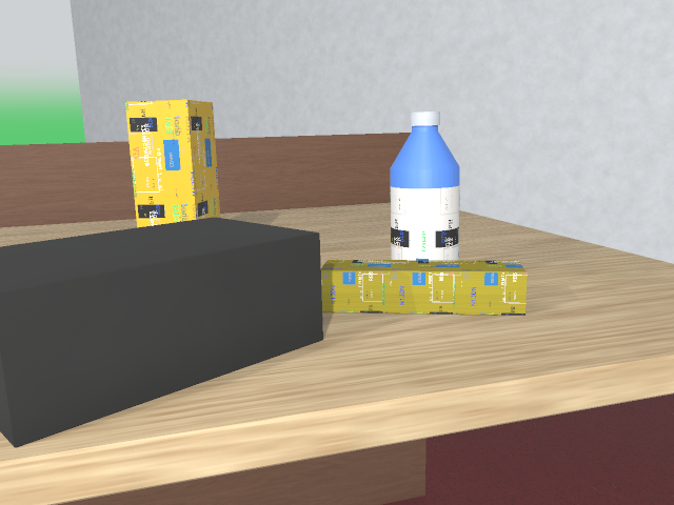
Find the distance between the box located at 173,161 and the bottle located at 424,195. 26.3 cm.
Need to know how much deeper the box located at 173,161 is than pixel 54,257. 23.4 cm.
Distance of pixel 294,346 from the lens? 45.7 cm.
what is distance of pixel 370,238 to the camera 91.7 cm.
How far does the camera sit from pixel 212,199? 68.4 cm.
